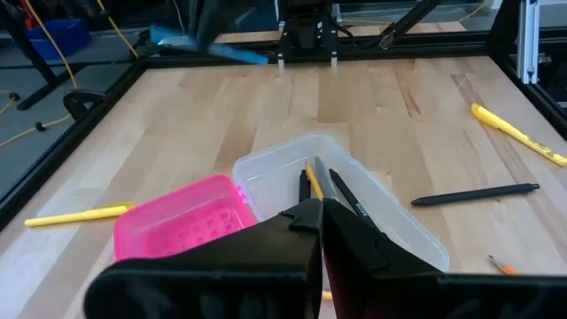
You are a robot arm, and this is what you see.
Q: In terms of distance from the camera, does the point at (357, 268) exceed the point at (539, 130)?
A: nope
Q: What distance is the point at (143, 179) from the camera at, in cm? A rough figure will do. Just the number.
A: 39
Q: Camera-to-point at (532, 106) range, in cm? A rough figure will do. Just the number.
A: 43
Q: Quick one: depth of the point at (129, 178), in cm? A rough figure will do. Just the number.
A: 39
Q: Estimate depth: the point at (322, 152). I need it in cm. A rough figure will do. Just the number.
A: 38
